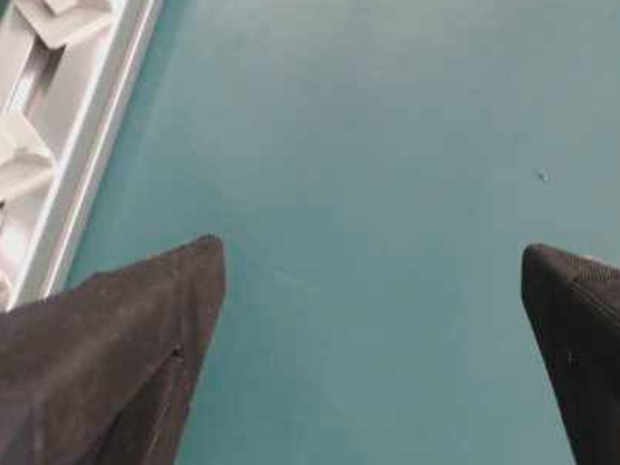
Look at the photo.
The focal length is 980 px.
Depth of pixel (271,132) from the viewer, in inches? 11 in
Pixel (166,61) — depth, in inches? 11 in
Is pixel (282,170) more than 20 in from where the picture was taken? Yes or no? no
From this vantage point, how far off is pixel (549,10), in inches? 12 in
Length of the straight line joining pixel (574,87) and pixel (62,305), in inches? 8 in
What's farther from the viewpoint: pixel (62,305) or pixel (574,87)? pixel (574,87)
